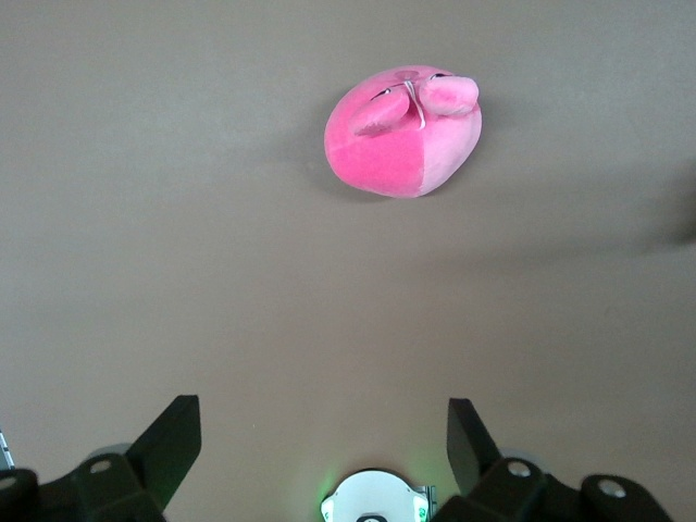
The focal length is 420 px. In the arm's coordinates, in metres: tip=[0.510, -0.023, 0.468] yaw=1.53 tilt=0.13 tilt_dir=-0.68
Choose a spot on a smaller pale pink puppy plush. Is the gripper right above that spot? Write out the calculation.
Smaller pale pink puppy plush: pixel (405, 127)
Going straight down, the gripper lands at: (368, 247)
Gap right in the picture ~ 0.043 m
Gap up in the picture ~ 0.147 m
Picture right, in the arm's axes = (cos(yaw), sin(yaw)) = (cos(1.53), sin(1.53)) = (0.041, 0.999)
Picture up, in the arm's axes = (-sin(yaw), cos(yaw)) = (-0.999, 0.041)
Move = gap right * picture right + gap up * picture up = 0.043 * (0.041, 0.999) + 0.147 * (-0.999, 0.041) = (-0.145, 0.049) m
New position = tip + move = (0.510, -0.023) + (-0.145, 0.049) = (0.365, 0.026) m
Length of the move = sqrt((-0.145)**2 + 0.049**2) = 0.153 m
Lined up (within 0.02 m)? 0.153 >= 0.02, so no
